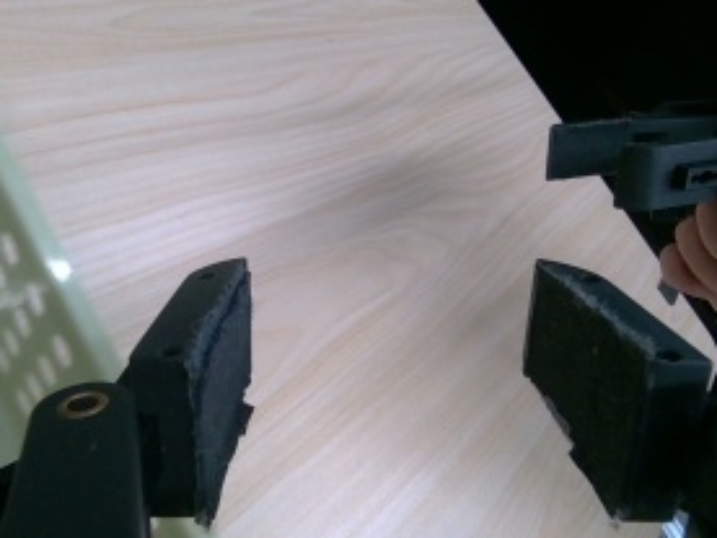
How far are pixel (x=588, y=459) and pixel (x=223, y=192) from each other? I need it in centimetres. 22.8 centimetres
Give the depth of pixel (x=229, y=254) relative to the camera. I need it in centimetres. 26.2 centimetres
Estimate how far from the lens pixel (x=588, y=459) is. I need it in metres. 0.081 metres
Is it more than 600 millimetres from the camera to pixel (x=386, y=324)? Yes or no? No
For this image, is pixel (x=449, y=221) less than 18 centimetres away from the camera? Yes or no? No
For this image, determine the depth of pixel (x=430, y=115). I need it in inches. 16.6 inches
